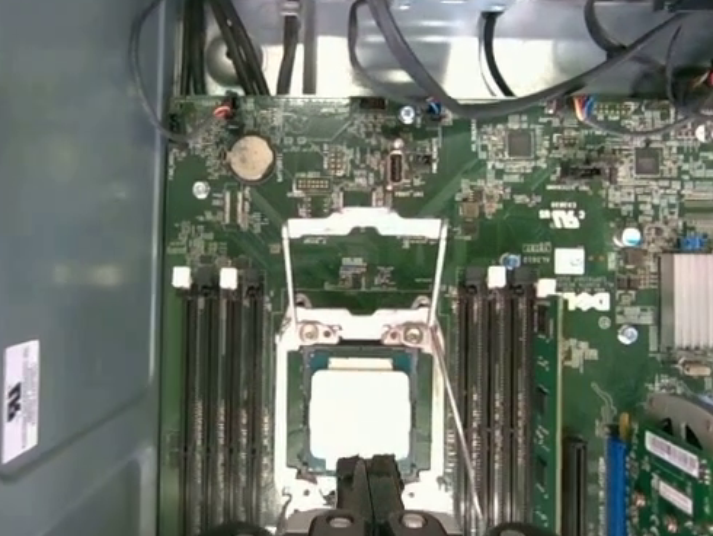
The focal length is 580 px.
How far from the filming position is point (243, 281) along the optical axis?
9.78 inches

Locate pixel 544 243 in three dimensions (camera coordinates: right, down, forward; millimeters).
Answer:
(85, -11, 265)

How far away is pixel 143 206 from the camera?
9.42 inches

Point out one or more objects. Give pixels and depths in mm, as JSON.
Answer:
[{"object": "motherboard socket", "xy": [355, 356], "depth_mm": 259}, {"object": "cpu", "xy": [355, 414], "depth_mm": 255}]

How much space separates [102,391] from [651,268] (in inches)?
9.30

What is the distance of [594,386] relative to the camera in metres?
0.27

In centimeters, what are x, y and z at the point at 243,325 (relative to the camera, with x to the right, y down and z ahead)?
(-5.1, 2.6, 26.2)

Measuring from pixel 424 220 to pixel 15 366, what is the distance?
171 mm

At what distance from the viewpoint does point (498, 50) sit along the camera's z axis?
0.911 ft

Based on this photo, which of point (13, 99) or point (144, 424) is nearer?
point (13, 99)

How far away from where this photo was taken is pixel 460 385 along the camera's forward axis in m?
0.26

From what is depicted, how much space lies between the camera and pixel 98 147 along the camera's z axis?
0.19 m

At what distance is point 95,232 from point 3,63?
7.4cm

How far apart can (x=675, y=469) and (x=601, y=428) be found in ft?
0.16

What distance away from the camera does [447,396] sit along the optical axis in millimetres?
263

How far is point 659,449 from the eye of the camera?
0.751 feet

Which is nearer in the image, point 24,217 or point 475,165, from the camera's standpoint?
point 24,217
